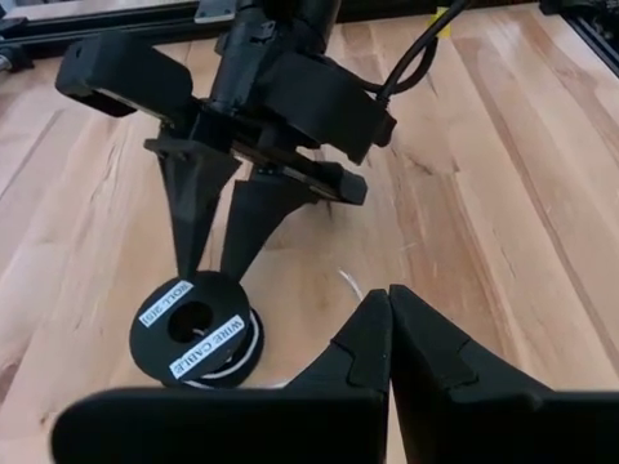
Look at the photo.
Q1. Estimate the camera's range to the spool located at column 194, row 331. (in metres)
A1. 0.247

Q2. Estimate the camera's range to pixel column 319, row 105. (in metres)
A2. 0.200

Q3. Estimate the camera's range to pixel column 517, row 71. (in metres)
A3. 0.424

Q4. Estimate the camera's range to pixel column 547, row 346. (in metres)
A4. 0.236

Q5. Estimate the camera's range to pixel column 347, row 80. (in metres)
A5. 0.198

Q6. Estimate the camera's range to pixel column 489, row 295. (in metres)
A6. 0.262

